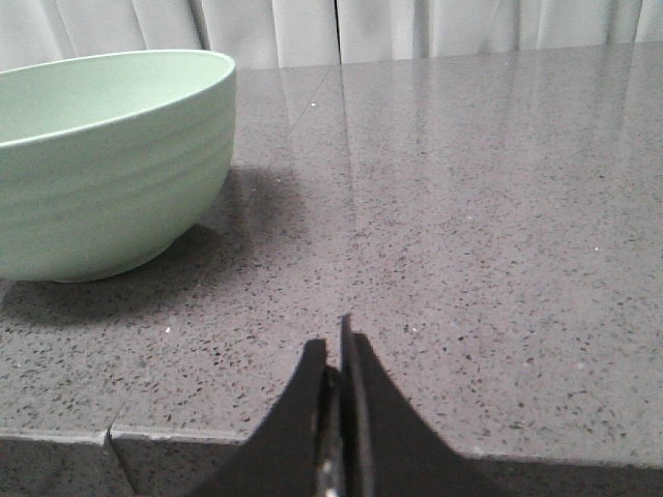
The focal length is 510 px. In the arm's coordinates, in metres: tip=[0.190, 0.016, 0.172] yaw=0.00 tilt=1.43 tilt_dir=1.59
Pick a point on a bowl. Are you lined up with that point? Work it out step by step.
Bowl: at (105, 155)
Where the gripper would land if lowered straight down: below the image
Gap right in the image ≈ -0.093 m
Gap up in the image ≈ 0.113 m
Image right, in the arm's axes = (cos(yaw), sin(yaw)) = (cos(0.00), sin(0.00)) = (1.000, 0.000)
Image up, in the arm's axes = (-sin(yaw), cos(yaw)) = (0.000, 1.000)
Move = gap right · image right + gap up · image up = -0.093 · (1.000, 0.000) + 0.113 · (0.000, 1.000) = (-0.093, 0.113) m
Target = tip + move = (0.190, 0.016) + (-0.093, 0.113) = (0.097, 0.129) m
Length of the move = √((-0.093)² + 0.113²) = 0.146 m
Lined up (within 0.02 m)? 0.146 ≥ 0.02, so no
